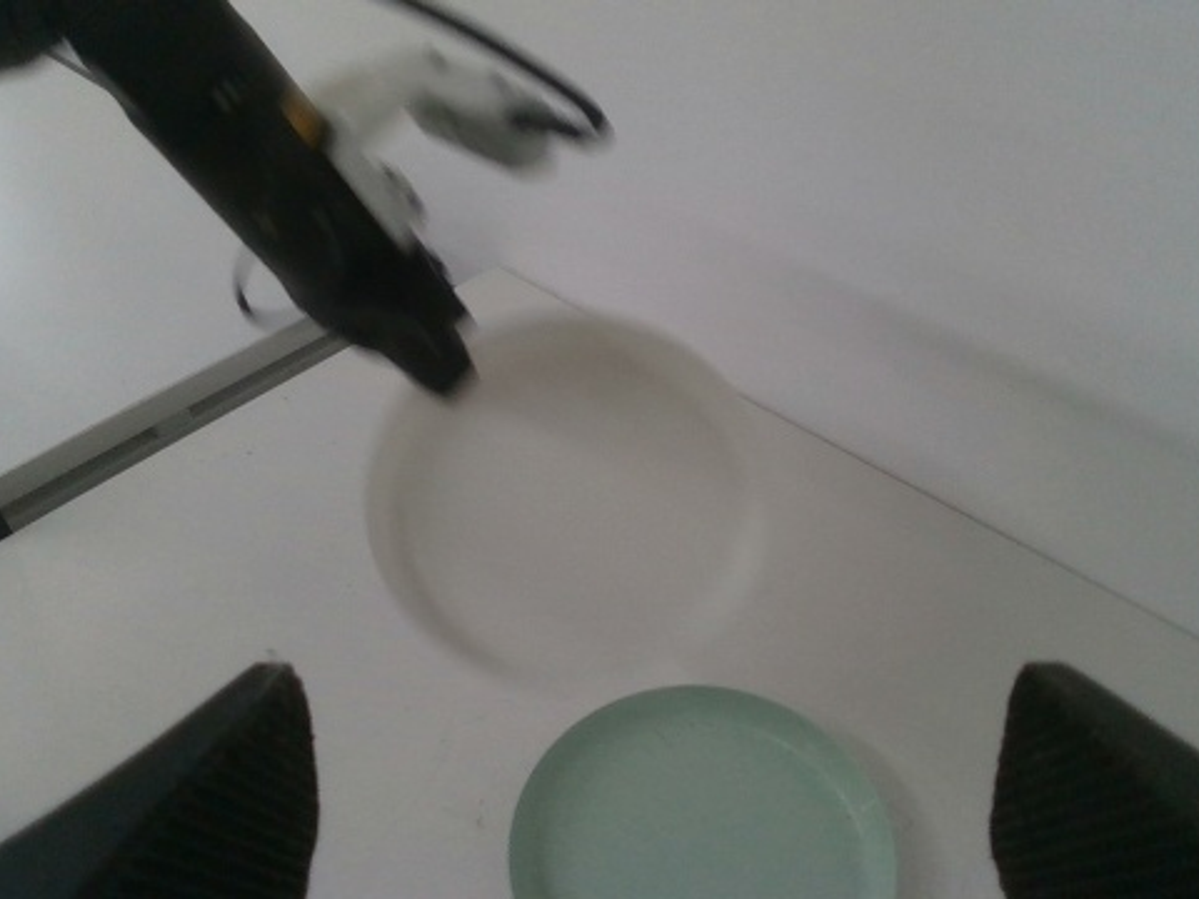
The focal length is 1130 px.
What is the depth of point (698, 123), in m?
0.710
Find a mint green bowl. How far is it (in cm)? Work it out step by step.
Pixel: (693, 800)
Edge pixels: (523, 792), (875, 792)
Span in pixels = 875 - 523 = 352 px
Real span ≈ 17.6 cm
Depth = focal length · real span / span in pixels = 1130 · 17.6 / 352 = 56.5 cm
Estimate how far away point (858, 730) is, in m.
0.605
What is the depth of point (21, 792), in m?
0.591
